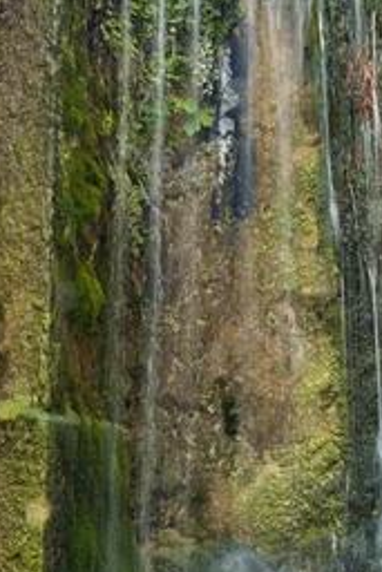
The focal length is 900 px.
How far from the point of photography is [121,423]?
5.96 m

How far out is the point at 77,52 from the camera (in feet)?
19.8

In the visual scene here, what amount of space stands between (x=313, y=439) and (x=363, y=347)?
719mm

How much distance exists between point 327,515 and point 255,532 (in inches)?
19.6

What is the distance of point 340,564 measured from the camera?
582cm

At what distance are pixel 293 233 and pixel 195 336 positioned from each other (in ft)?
3.43

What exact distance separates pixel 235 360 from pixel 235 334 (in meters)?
0.20

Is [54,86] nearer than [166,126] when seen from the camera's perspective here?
Yes

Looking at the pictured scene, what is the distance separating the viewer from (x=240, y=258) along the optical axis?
6.70 m

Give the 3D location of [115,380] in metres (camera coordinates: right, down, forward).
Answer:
(-0.50, 0.63, 6.00)

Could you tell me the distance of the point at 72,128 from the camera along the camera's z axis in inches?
225

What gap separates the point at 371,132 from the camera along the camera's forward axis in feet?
21.2

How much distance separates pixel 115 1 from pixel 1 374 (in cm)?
295

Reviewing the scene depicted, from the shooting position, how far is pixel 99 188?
6.04 m

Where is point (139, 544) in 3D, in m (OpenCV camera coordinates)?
(-0.33, 1.67, 5.83)

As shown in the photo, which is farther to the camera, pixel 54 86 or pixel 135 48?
pixel 135 48

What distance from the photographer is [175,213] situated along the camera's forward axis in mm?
6752

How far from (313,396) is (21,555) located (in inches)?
93.2

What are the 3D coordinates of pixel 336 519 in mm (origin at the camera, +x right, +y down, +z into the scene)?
(967, 1554, 5957)

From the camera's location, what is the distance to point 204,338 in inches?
259

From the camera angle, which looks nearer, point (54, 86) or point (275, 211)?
point (54, 86)
